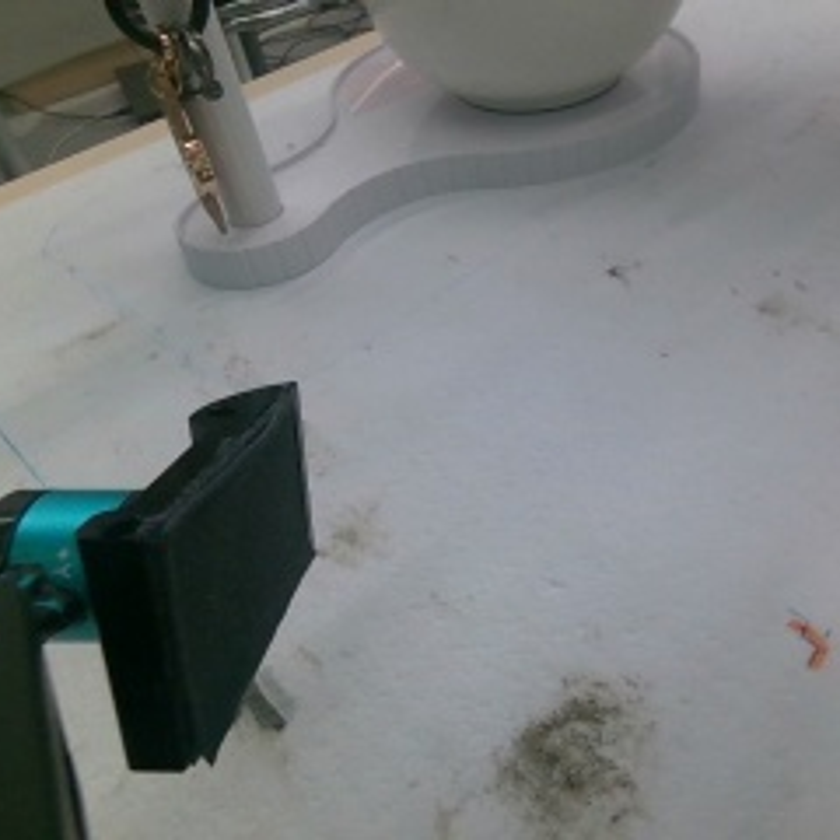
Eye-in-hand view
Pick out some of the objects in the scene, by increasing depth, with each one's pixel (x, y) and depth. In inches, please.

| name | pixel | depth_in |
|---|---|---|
| small orange scrap | [820, 642] | 6.2 |
| white cylindrical post | [250, 194] | 10.4 |
| white curved base | [397, 138] | 12.3 |

